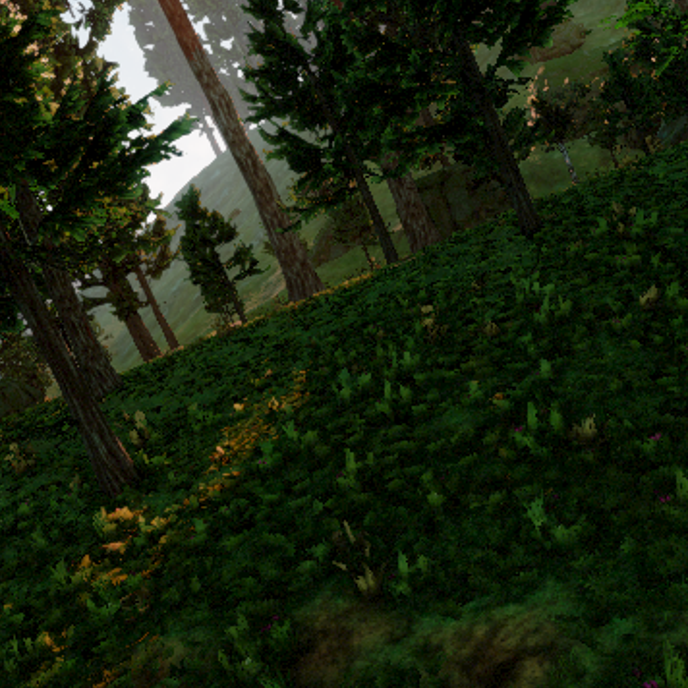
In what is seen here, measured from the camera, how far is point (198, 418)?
43.2ft

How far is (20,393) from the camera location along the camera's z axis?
31183 mm

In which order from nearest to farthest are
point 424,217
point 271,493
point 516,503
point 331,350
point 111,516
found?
point 516,503 < point 271,493 < point 111,516 < point 331,350 < point 424,217

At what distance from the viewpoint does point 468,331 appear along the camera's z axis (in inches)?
418

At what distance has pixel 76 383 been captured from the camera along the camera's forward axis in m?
10.9

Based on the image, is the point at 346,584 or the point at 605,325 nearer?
the point at 346,584

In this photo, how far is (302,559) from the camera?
7.10m

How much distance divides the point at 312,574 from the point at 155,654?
5.96 feet

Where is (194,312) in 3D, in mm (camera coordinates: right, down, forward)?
(-14943, -3338, 63332)

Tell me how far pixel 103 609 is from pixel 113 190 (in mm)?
7373

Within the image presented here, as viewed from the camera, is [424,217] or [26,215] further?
[424,217]

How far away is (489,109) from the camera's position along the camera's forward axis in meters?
14.3

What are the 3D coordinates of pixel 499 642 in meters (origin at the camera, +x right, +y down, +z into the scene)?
(1.24, 2.35, 4.89)

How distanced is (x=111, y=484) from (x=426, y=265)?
9.01m

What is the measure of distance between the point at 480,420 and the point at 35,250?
7.80 metres

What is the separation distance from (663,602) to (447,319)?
7856 millimetres

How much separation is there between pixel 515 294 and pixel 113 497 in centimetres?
819

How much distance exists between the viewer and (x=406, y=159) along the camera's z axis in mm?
16118

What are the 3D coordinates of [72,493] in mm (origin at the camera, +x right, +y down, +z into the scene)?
(-5026, 2770, 11915)

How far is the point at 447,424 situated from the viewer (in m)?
8.66

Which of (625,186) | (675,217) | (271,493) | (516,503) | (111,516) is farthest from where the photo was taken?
(625,186)

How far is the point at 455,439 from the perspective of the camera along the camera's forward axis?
26.5ft

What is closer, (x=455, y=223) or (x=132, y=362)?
(x=455, y=223)
